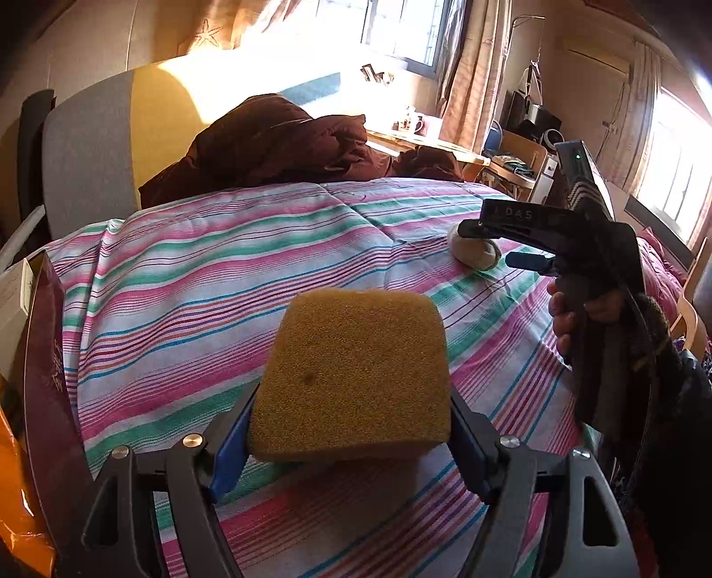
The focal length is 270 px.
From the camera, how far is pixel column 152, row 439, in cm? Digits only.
10.2
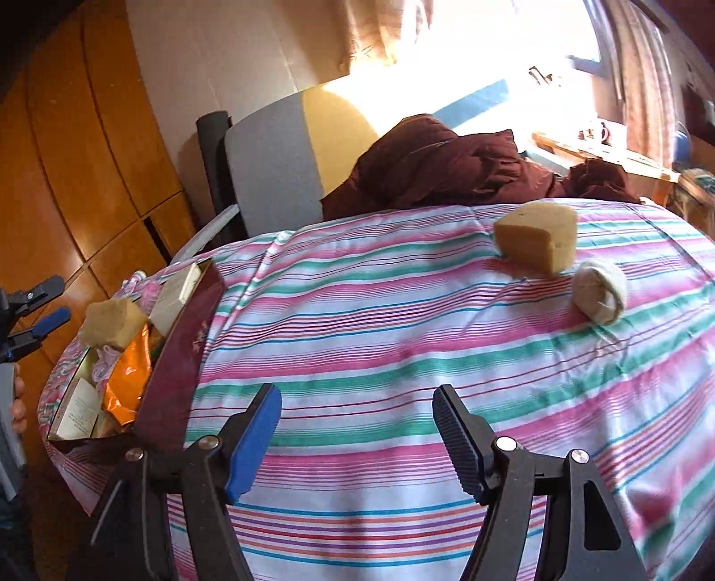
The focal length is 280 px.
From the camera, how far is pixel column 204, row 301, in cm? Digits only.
28.7
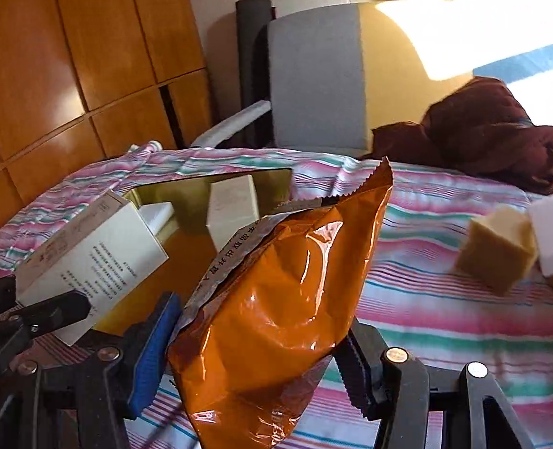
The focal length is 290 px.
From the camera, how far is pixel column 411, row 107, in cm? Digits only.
83.8
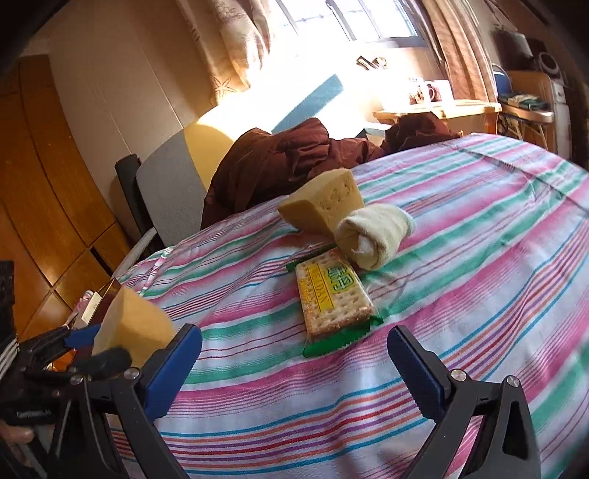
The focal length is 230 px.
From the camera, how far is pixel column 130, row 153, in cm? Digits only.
104.1
